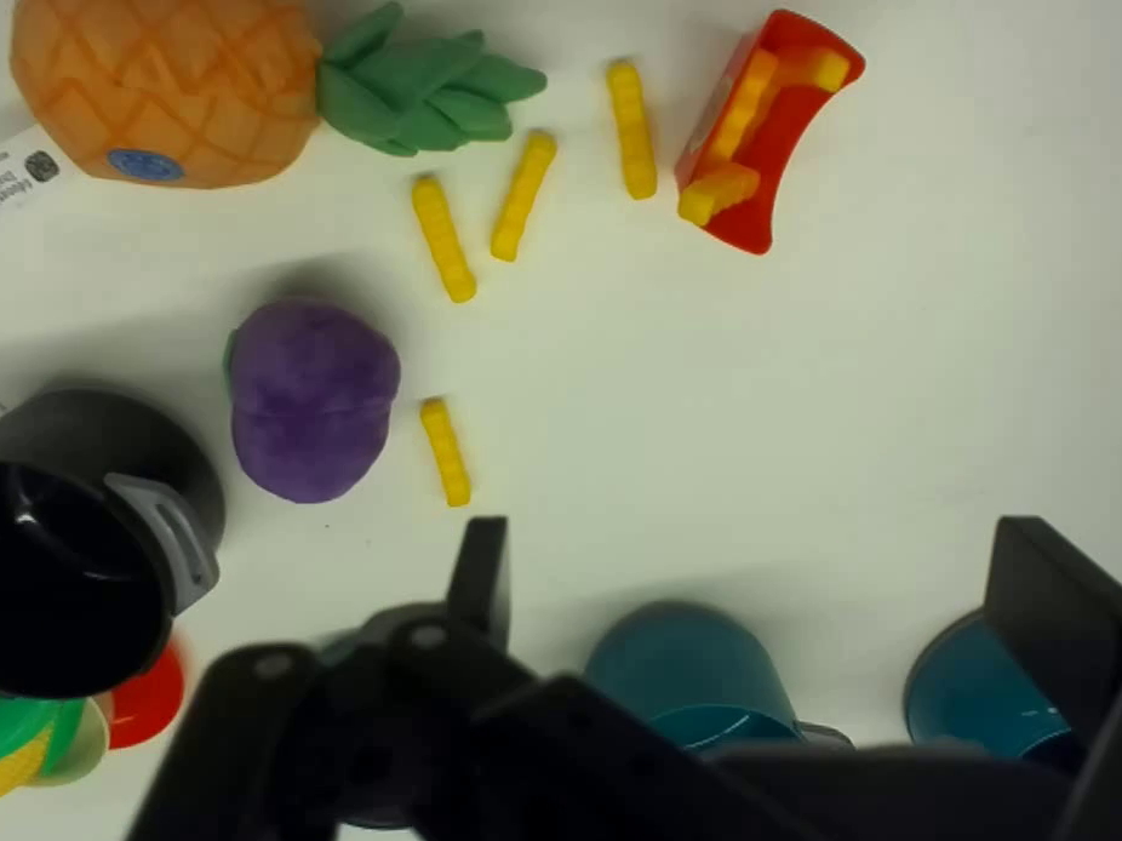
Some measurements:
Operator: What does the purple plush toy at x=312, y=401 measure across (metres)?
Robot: about 0.064 m
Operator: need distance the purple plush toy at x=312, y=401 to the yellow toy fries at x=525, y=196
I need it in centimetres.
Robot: about 12.1 cm
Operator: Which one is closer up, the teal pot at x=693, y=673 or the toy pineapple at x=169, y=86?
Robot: the toy pineapple
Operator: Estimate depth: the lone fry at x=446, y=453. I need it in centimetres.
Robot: about 42.1 cm
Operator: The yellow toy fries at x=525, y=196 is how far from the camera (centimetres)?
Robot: about 36.8 cm
